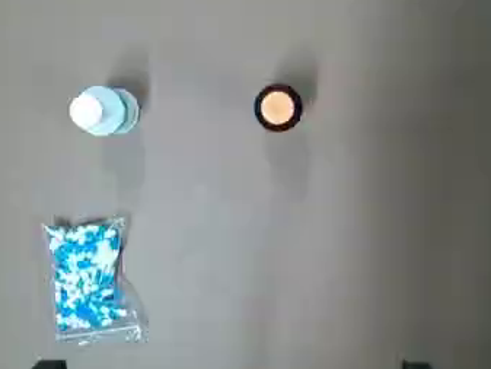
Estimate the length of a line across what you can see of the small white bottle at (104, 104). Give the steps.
Physical span ≈ 4.5 cm
Endpoints: (104, 86), (104, 134)
Apparent span = 134 - 86 = 48 px
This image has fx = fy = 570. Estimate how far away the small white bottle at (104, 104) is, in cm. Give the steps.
Distance = focal length · physical span / apparent span = 570 · 4.5 / 48 = 53.4 cm
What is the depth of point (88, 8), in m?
0.584
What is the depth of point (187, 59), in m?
0.588
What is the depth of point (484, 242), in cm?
60.2
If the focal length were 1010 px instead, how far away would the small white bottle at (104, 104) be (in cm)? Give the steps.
Distance = focal length · physical span / apparent span = 1010 · 4.5 / 48 = 94.7 cm
